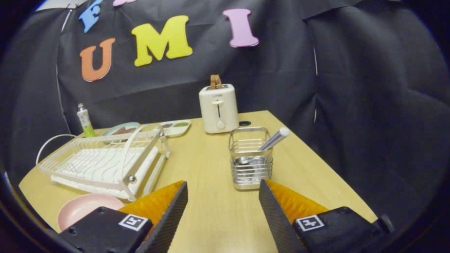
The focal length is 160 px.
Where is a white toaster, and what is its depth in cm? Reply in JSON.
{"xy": [218, 108], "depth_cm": 49.9}
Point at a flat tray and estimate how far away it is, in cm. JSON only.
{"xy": [175, 126], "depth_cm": 63.9}
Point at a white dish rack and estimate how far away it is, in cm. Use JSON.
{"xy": [105, 164], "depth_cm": 34.6}
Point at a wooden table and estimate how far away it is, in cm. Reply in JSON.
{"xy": [212, 215], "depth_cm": 20.4}
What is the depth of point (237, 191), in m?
0.259
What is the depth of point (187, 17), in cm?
67.9
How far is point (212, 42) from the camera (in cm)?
74.0
